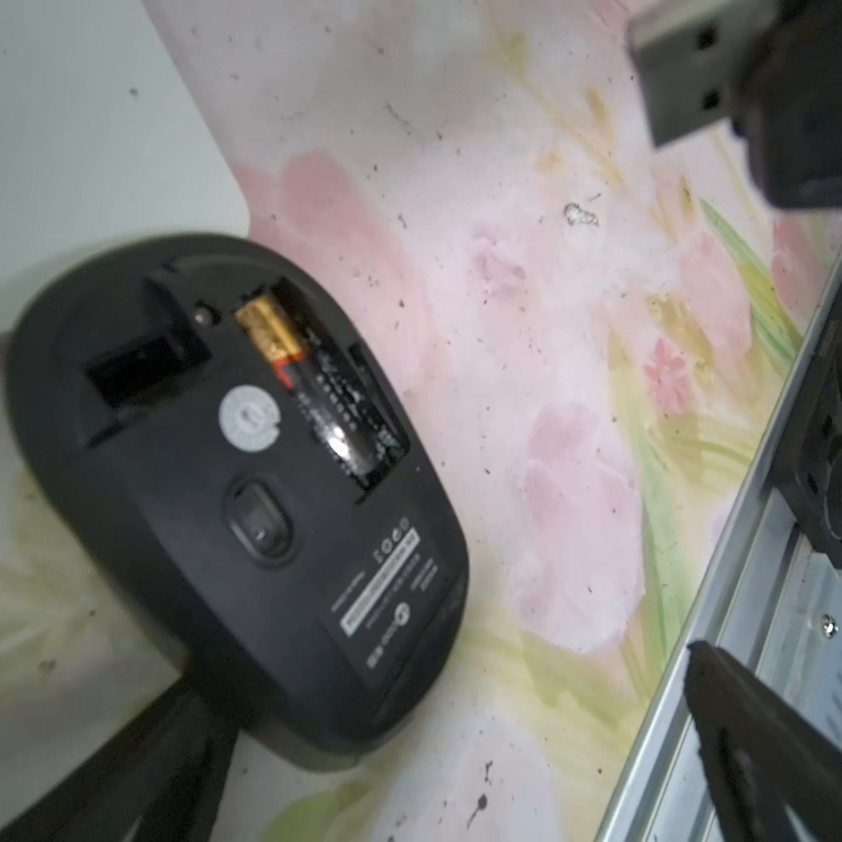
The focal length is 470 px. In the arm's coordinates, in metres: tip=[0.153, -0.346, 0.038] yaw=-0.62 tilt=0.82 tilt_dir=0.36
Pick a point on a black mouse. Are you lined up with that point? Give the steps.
Black mouse: pixel (236, 473)
Where the gripper would land if it went straight down: (446, 666)
Gap right in the picture ≈ -0.045 m
Gap up in the picture ≈ 0.037 m
Picture right, in the arm's axes = (cos(yaw), sin(yaw)) = (cos(-0.62), sin(-0.62)) = (0.814, -0.581)
Picture up, in the arm's axes = (-sin(yaw), cos(yaw)) = (0.581, 0.814)
Move = gap right × picture right + gap up × picture up = -0.045 × (0.814, -0.581) + 0.037 × (0.581, 0.814) = (-0.015, 0.056) m
Target = tip + move = (0.153, -0.346) + (-0.015, 0.056) = (0.138, -0.290) m
Distance to move = √((-0.015)² + 0.056²) = 0.058 m
Lined up (within 0.02 m)? 0.058 ≥ 0.02, so no
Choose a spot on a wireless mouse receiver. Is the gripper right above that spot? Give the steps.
Wireless mouse receiver: pixel (682, 80)
Where the gripper would land if it went straight down: (446, 666)
Gap right in the picture ≈ -0.013 m (measured in the arm's xy plane; from this camera angle, the point appears right of the landing spot)
Gap up in the picture ≈ 0.070 m
Picture right, in the arm's axes = (cos(yaw), sin(yaw)) = (cos(-0.62), sin(-0.62)) = (0.814, -0.581)
Picture up, in the arm's axes = (-sin(yaw), cos(yaw)) = (0.581, 0.814)
Move = gap right × picture right + gap up × picture up = -0.013 × (0.814, -0.581) + 0.070 × (0.581, 0.814) = (0.030, 0.065) m
Target = tip + move = (0.153, -0.346) + (0.030, 0.065) = (0.183, -0.281) m
Distance to move = √(0.030² + 0.065²) = 0.072 m
Lined up (within 0.02 m)? 0.072 ≥ 0.02, so no
